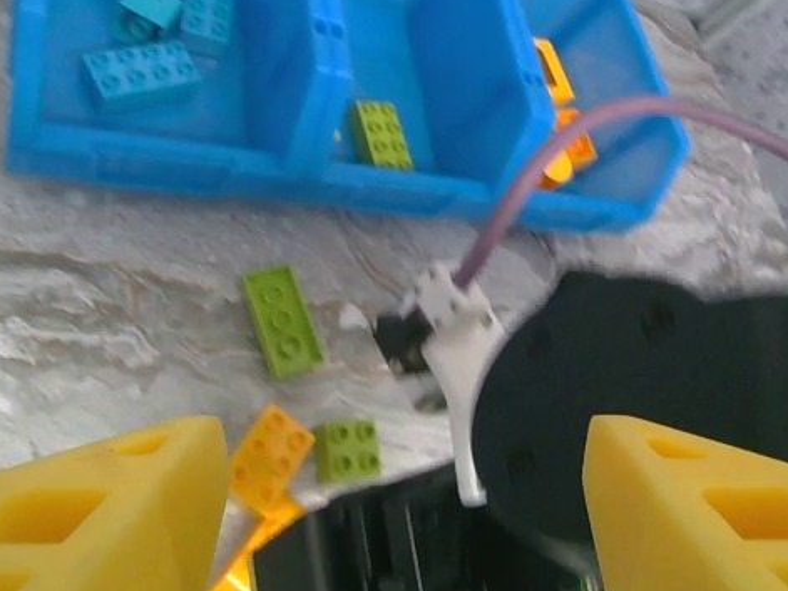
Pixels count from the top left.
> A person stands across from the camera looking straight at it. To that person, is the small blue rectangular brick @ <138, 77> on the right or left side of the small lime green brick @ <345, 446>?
right
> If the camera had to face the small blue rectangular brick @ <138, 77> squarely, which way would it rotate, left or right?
left
